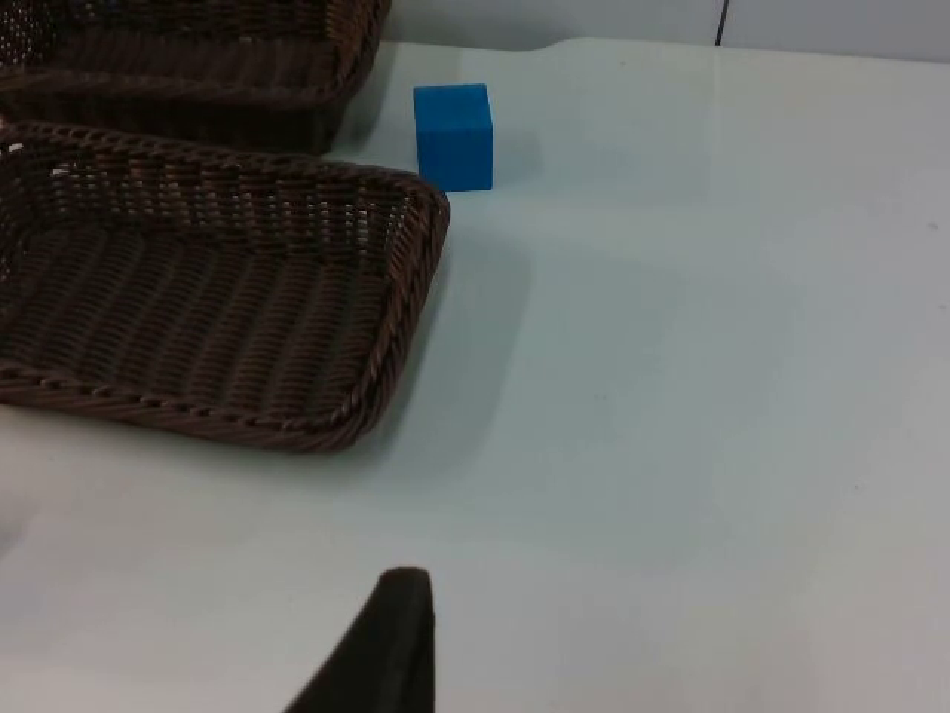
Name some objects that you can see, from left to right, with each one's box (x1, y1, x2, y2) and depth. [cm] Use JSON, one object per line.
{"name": "brown wicker basket", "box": [0, 123, 448, 450], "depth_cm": 52.0}
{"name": "brown wicker basket", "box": [0, 0, 389, 153], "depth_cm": 65.9}
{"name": "blue cube", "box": [414, 85, 493, 192], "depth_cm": 57.0}

